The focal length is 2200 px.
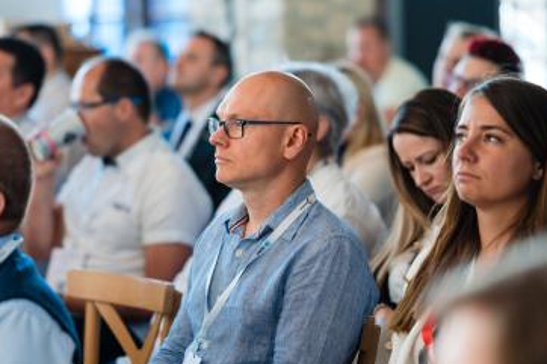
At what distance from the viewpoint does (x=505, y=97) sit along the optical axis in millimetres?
4176

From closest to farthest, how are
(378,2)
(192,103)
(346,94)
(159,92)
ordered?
(346,94)
(192,103)
(159,92)
(378,2)

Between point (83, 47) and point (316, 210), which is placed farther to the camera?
point (83, 47)

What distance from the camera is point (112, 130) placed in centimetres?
745

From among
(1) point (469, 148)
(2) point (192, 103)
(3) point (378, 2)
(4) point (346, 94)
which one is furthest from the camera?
(3) point (378, 2)

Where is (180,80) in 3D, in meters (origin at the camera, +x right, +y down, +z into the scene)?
(-0.45, -0.49, 10.57)

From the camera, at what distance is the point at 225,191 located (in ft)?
27.7

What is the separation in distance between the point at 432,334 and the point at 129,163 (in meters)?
3.45

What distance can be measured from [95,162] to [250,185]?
3.05 meters

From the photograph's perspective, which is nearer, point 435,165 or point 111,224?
point 435,165

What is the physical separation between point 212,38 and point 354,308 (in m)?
6.43

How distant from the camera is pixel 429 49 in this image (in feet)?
54.4

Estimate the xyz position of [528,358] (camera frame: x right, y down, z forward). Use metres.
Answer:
(0.18, 0.12, 1.53)

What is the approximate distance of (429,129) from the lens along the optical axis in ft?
18.4

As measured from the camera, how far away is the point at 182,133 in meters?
10.1

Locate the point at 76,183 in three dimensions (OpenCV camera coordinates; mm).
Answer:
(-693, 5, 7720)

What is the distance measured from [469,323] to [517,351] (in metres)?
0.08

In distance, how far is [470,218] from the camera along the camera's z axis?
171 inches

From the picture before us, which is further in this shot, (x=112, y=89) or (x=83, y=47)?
(x=83, y=47)

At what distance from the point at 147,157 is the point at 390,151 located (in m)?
1.62

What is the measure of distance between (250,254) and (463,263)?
0.54 metres

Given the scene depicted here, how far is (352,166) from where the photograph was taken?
23.5ft

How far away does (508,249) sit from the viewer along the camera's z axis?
4109 mm
